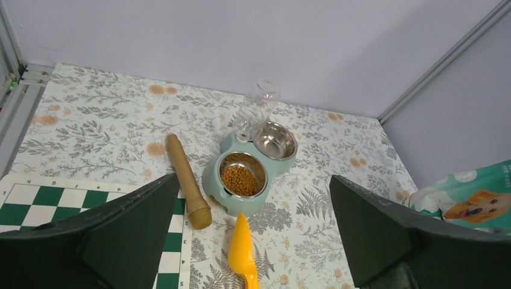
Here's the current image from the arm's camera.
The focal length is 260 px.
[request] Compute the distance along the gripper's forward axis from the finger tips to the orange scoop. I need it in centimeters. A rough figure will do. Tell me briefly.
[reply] About 6 cm, forward only.
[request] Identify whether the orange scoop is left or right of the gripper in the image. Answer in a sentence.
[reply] I'd say left.
